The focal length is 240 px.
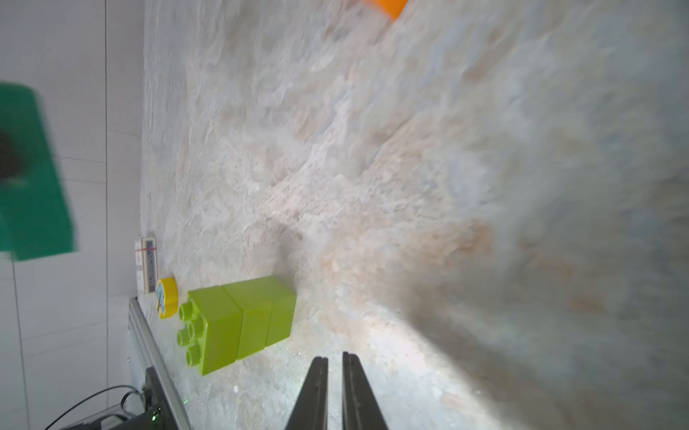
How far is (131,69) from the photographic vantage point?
47.4 cm

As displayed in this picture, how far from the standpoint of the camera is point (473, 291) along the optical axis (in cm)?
9.4

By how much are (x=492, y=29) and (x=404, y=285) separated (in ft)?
0.323

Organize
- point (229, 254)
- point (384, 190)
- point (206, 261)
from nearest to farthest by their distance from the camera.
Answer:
point (384, 190) < point (229, 254) < point (206, 261)

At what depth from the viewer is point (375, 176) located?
0.399 feet

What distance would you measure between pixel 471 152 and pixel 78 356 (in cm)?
83.3

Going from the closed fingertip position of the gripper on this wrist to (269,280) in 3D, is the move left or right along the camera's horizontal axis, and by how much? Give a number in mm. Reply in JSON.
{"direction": "left", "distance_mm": 48}

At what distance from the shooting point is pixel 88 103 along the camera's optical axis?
0.449 metres

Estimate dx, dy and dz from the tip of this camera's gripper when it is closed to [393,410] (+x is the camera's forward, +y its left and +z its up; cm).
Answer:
(2.4, -2.9, -3.4)

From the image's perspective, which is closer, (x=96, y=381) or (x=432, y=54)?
(x=432, y=54)

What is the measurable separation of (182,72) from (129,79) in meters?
0.284

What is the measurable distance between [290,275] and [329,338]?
0.157ft

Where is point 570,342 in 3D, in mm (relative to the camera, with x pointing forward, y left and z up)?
(76, -75, -34)

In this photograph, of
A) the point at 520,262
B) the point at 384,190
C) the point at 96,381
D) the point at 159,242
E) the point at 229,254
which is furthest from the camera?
the point at 96,381

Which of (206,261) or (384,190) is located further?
(206,261)

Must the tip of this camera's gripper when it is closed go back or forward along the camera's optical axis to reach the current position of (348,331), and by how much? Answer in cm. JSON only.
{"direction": "forward", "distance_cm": 4.1}

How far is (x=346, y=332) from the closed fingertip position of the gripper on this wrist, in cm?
4.3

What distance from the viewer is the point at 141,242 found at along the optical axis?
0.405 metres

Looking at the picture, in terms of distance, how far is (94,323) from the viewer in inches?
21.58

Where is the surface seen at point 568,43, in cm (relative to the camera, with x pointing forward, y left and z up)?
(7.4, -7.2, 5.3)

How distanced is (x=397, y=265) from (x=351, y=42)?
0.111 meters

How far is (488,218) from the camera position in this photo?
3.53 inches

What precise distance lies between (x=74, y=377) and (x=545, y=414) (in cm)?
85.6

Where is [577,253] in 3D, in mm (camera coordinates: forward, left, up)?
(74, -75, -7)

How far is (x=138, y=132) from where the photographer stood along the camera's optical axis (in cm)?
50.6

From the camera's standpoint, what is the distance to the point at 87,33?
16.64 inches

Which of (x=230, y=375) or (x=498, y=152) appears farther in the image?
(x=230, y=375)
